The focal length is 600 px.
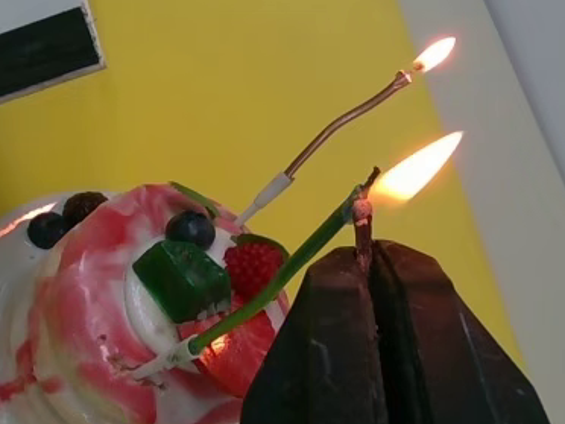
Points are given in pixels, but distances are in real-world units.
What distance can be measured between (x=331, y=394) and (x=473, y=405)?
1.5 centimetres

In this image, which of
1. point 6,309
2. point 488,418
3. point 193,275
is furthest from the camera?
point 6,309

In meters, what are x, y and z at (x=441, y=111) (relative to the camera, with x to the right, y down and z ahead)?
(0.135, -0.085, 0.499)

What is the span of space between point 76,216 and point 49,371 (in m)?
0.065

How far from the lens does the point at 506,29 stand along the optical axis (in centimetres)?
72.2

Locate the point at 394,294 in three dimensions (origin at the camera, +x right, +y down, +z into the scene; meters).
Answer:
(0.015, 0.011, 0.078)

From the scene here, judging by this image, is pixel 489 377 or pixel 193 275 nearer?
pixel 489 377

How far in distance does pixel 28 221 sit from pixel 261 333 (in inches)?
4.08

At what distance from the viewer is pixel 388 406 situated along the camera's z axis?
0.231ft

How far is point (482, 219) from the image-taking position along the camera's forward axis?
0.468 meters

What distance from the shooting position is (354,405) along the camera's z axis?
63 millimetres

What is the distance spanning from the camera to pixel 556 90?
66.4 centimetres

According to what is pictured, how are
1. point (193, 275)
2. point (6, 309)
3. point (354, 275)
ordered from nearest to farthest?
point (354, 275) < point (193, 275) < point (6, 309)

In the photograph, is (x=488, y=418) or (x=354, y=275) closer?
(x=488, y=418)

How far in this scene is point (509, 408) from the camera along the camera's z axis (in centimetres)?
6.3

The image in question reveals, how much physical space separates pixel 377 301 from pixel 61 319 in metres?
0.113

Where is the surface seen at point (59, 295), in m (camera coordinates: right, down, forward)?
(-0.061, 0.023, 0.168)

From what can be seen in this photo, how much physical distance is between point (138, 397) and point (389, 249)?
102 mm

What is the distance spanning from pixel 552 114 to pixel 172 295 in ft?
2.029

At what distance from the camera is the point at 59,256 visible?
178 millimetres

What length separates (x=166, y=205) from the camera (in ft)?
0.618

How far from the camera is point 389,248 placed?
0.090m

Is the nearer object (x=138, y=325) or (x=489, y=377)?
(x=489, y=377)
